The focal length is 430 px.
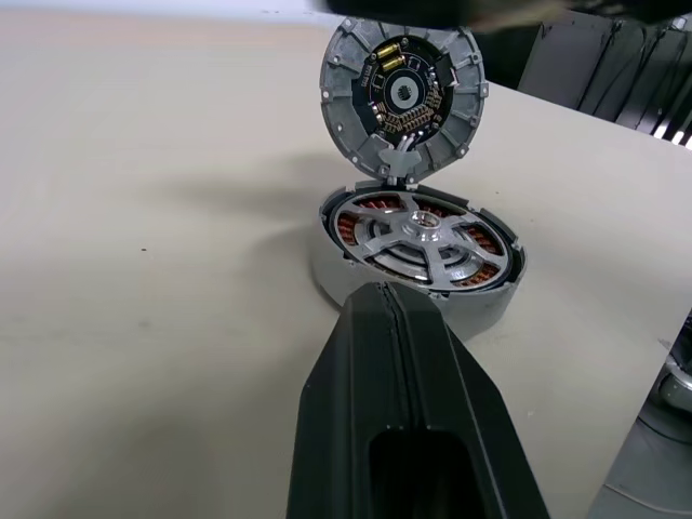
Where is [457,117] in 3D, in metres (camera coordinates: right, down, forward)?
(0.052, -0.067, 0.192)

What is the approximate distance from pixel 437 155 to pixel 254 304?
111mm

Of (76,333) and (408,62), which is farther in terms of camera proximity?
(408,62)

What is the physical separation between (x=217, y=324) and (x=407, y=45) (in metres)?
0.140

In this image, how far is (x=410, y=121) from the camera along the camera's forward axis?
0.642 feet

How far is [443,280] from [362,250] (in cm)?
3.4

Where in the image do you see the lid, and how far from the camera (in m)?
(402, 96), 0.190 m

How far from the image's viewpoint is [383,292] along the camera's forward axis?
88 millimetres

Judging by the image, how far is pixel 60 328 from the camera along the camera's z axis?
0.141 metres

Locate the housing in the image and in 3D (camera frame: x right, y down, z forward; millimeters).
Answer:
[493, 309], at (61, 19, 172)

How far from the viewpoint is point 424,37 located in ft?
0.580

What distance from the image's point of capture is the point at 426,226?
18.7 centimetres

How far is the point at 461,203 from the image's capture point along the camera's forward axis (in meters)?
0.212

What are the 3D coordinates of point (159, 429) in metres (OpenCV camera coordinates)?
(-0.052, 0.047, 0.116)

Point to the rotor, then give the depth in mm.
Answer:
(425, 241), 180 mm

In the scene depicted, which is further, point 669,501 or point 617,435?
point 669,501

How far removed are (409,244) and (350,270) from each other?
1.43 inches

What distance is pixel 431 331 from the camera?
72 millimetres

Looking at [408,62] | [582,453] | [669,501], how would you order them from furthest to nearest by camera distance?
[669,501]
[408,62]
[582,453]

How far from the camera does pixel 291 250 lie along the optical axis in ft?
0.657
